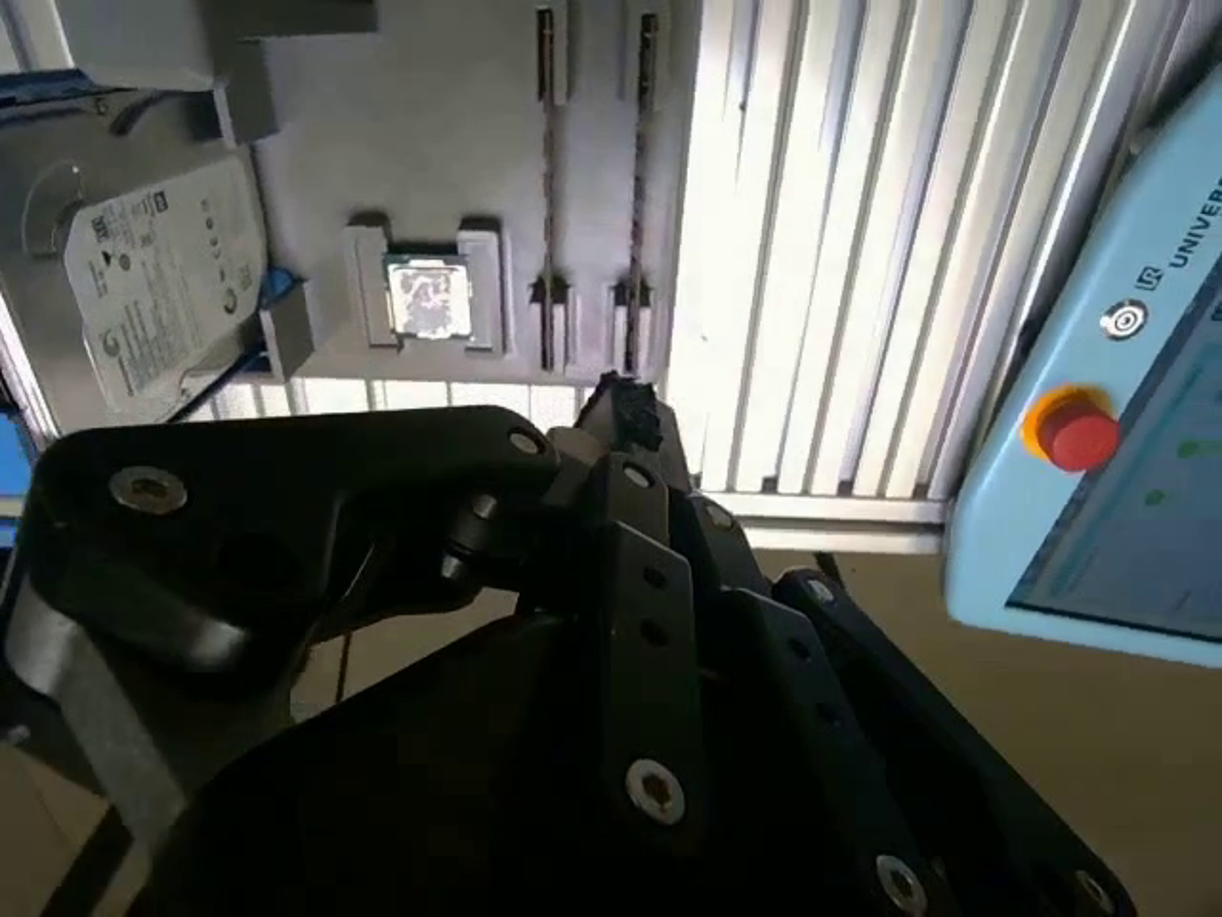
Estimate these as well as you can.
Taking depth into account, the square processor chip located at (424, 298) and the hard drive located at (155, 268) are 10.4 cm apart.
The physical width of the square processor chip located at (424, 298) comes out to 3.5 cm.
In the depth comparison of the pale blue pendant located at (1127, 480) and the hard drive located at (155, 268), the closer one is the hard drive.
